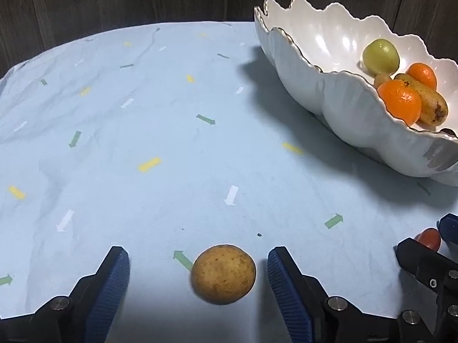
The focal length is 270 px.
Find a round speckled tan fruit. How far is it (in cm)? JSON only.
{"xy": [223, 272], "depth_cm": 10.5}
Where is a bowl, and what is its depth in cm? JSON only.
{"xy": [314, 49], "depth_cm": 26.5}
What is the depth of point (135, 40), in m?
0.297
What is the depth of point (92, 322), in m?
0.066
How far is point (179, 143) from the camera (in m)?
0.179
